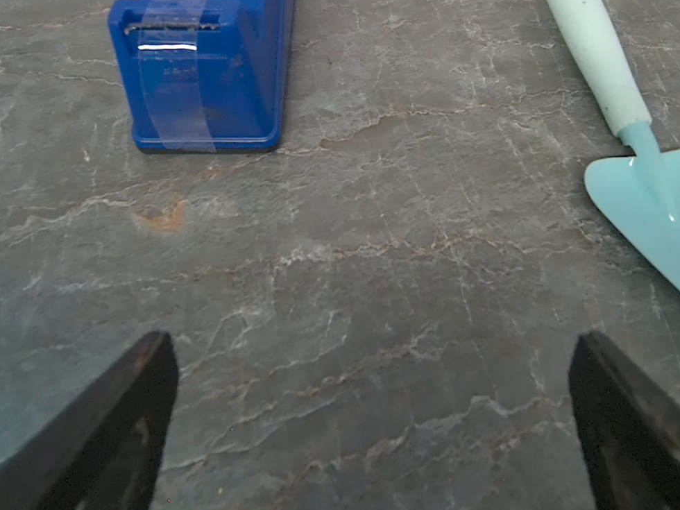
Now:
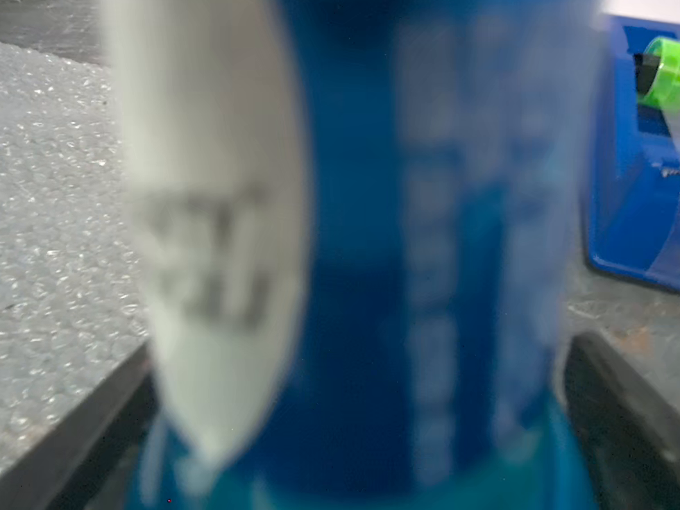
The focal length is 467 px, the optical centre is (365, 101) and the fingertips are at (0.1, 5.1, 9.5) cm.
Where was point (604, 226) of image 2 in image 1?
[137, 99]
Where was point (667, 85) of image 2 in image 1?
out of view
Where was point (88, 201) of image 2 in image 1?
out of view
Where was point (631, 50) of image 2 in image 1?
out of view
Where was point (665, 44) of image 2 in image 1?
out of view
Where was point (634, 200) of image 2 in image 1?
[133, 66]
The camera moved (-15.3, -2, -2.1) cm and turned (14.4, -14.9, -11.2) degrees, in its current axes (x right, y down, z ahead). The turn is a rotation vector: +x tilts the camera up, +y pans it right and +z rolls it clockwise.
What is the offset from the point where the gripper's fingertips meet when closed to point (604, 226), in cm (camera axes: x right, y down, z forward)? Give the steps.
Match in image 1: (137, 99)
Lens distortion: small
Corrected for the turn = (137, 99) rotated by (-14.4, 14.9, 11.2) degrees = (263, 183)
Shift in x = 263 - 604 = -341 px
Pixels from centre = 263 - 365 = -102 px
Depth = (focal length × move right - pixels from centre × move ahead) / shift = (467 × (-15.3) - (-102) × (-2.1)) / (-341) = (-7145.1 - 214.2) / (-341) = -7359.3 / (-341) = 21.6 cm
Right of the camera ≈ 11.1 cm
Down from the camera ≈ 5.4 cm
Offset = (right, down, depth) - fingertips = (11.1, 5.4, 21.6) - (0.1, 5.1, 9.5) = (11.0, 0.3, 12.1) cm
Is that point where the fingertips would close? no
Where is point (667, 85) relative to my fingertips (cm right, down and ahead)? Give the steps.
Match in image 1: out of view, so can't triangulate
Estimated depth ≈ 24.4 cm
Right of the camera = (x - centre x) × depth / focal length = (667 - 365) × 24.4 / 467 = 15.8 cm
Down from the camera = (y - centre y) × depth / focal length = (85 - 101) × 24.4 / 467 = -0.8 cm
Offset = (right, down, depth) - fingertips = (15.8, -0.8, 24.4) - (0.1, 5.1, 9.5) = (15.7, -5.9, 14.9) cm
Is that point where the fingertips would close? no
